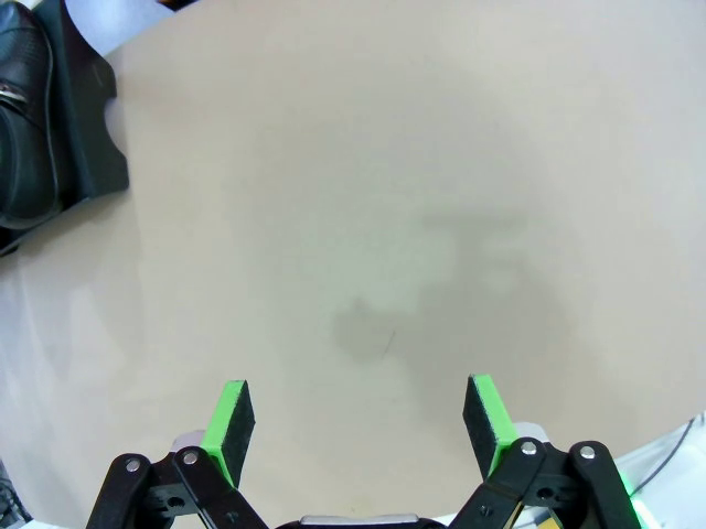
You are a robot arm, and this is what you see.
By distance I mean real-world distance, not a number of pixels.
the point at (x=10, y=284) to the point at (x=555, y=369) straight line	65.9 cm
foreground pick, the point at (x=10, y=284) vs the point at (x=557, y=150)	the point at (x=557, y=150)
range to the point at (x=555, y=369)	31.4 cm
the point at (x=419, y=157) camera depth	32.7 cm
the point at (x=601, y=337) z-depth	30.7 cm
camera depth of the point at (x=40, y=132)	25.5 cm
range to the point at (x=268, y=460)	35.4 cm
